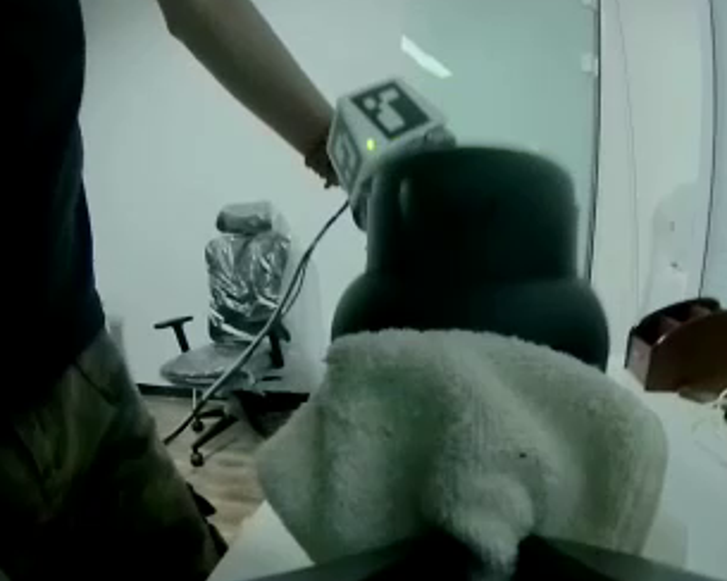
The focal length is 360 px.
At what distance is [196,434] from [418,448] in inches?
98.64

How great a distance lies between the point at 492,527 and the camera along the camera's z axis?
7.7cm

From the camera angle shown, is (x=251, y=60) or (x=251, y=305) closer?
(x=251, y=60)

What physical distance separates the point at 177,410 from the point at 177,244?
115.3cm

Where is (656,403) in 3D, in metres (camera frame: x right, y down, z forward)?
(0.352, 0.130, 0.326)

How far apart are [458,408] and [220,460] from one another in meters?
2.14

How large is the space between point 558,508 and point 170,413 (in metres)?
3.00

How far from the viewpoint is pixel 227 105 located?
227.2cm

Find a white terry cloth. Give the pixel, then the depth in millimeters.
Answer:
(485, 441), 86 millimeters

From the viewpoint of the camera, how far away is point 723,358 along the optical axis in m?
0.31

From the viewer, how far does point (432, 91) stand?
1767 millimetres

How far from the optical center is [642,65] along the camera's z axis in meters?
1.36

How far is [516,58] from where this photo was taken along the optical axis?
5.128ft

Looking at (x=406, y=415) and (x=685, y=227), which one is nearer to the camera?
(x=406, y=415)

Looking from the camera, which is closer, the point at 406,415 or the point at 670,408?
the point at 406,415

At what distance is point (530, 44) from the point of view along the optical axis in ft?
4.99

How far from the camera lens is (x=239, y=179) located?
230.7 cm

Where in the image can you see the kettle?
[468,244]

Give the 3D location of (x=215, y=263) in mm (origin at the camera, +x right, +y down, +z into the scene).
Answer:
(-931, -185, 2372)
